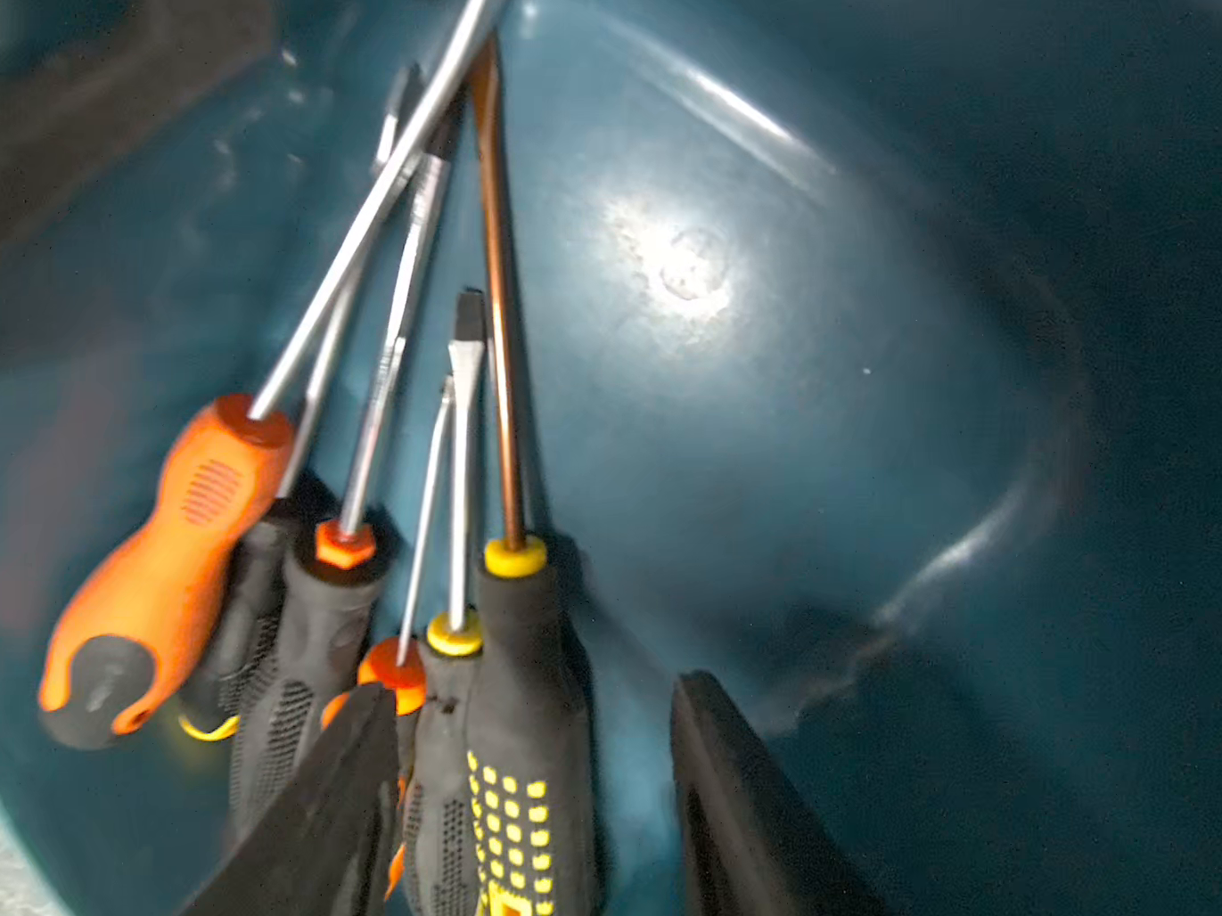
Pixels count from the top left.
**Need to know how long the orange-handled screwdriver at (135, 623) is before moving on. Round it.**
approx. 4 inches

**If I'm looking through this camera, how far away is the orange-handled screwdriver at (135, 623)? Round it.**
approx. 5 inches

